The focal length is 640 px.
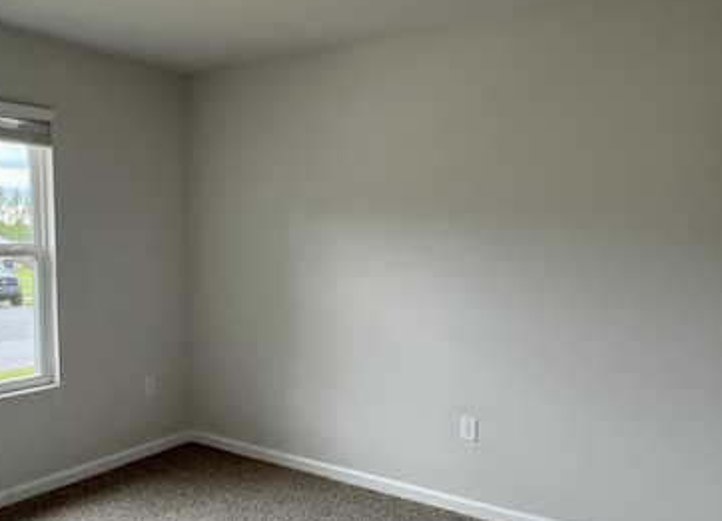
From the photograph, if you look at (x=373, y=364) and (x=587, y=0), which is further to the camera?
(x=373, y=364)

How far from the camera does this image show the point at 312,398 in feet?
12.3

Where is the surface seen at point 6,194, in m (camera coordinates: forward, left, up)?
(3.15, 1.83, 0.34)

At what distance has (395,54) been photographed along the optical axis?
11.0ft

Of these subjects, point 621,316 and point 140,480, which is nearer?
point 621,316

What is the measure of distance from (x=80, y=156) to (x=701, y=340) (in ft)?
10.2

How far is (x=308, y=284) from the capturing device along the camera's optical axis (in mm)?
3712

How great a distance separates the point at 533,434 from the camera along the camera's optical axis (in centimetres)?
309

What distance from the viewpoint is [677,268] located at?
2774 mm

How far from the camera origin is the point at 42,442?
3266 mm

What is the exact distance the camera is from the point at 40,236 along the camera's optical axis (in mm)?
3293

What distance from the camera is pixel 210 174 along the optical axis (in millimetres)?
4039

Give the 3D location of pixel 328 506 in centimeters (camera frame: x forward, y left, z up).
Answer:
(326, 18, -126)

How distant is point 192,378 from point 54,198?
1.54m

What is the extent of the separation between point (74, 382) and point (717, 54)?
3.39 meters

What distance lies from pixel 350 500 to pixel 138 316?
1.66 m

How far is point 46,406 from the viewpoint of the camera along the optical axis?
10.8 ft

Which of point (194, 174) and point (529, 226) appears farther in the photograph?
point (194, 174)

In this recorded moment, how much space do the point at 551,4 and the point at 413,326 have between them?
162 centimetres

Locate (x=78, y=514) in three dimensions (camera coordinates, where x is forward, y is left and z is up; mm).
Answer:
(3007, 1394, -1251)

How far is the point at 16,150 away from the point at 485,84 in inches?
93.9
